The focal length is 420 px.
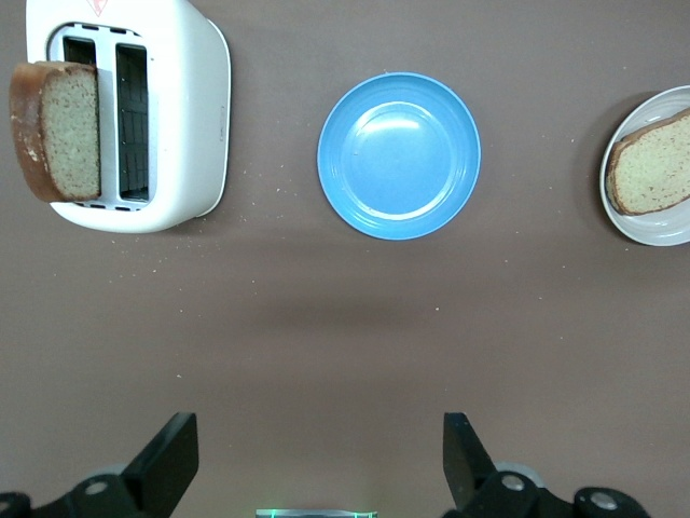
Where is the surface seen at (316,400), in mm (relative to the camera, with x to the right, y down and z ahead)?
(-48, 202, 616)

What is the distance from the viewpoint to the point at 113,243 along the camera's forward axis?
0.543 meters

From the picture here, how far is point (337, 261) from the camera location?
56.1 centimetres

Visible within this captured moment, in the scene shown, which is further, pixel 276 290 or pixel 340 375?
pixel 340 375

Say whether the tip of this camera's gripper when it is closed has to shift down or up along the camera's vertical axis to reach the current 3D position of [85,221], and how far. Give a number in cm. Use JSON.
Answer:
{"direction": "up", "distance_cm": 10.0}

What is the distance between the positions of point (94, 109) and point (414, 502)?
0.689m

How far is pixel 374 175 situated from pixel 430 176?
0.233ft

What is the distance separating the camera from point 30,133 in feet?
0.936

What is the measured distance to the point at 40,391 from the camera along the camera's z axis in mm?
594

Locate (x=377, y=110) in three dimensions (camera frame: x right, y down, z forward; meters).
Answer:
(0.035, -0.185, 0.504)

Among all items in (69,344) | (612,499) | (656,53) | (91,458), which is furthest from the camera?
(91,458)

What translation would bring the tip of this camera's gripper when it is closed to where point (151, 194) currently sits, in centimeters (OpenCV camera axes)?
(-16.7, -12.4, 21.0)

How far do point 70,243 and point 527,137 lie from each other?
0.605 m

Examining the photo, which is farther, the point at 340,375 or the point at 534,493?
the point at 340,375

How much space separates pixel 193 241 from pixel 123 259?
98 millimetres

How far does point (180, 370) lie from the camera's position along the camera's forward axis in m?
0.594

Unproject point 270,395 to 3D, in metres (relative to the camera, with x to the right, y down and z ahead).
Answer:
(-0.115, 0.193, 0.610)

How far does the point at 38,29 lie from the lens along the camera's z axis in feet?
1.097

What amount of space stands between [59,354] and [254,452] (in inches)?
12.30

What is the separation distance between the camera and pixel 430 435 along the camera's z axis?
2.098 feet

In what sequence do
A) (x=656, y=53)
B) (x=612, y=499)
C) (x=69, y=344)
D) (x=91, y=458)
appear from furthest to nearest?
1. (x=91, y=458)
2. (x=69, y=344)
3. (x=656, y=53)
4. (x=612, y=499)

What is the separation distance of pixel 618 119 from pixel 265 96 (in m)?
0.444

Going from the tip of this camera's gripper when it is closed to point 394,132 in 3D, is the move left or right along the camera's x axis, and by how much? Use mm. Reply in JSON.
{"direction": "right", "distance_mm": 66}

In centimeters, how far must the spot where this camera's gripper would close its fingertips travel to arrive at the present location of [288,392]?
47.0

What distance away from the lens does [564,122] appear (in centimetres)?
52.4

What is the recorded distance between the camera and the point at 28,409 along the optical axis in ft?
1.971

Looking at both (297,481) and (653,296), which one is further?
(297,481)
